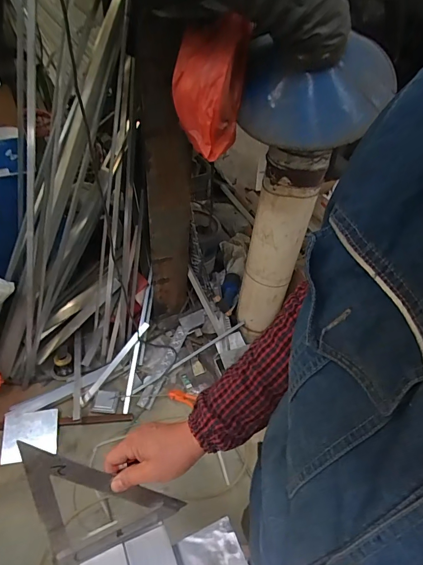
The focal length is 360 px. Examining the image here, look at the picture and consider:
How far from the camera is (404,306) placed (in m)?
0.22

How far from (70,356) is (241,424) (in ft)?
3.97

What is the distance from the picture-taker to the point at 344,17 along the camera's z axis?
0.81 metres

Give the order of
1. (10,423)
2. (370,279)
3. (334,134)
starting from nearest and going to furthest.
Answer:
(370,279) → (334,134) → (10,423)

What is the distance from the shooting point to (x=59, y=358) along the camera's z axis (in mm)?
1489

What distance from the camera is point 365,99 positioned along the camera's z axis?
93.3 centimetres

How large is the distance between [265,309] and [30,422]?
1.05 m

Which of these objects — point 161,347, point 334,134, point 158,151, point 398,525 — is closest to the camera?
point 398,525

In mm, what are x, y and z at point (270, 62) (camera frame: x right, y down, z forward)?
(158, -585, 962)

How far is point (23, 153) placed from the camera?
1228 millimetres

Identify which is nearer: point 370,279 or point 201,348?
point 370,279

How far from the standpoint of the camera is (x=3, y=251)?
1.41 meters

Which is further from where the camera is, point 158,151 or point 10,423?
point 10,423

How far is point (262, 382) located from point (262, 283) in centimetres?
101.4

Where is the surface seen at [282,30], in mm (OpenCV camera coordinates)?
(163, -576, 827)

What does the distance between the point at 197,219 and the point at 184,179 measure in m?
0.44

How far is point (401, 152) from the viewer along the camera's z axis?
248mm

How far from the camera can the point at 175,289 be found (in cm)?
166.3

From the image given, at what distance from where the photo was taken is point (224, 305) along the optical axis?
5.591ft

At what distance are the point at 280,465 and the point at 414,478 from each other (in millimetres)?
149

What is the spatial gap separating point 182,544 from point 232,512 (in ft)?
2.70

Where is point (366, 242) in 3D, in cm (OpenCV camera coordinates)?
(10.8, -2.8, 24.8)

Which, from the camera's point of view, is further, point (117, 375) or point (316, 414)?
point (117, 375)
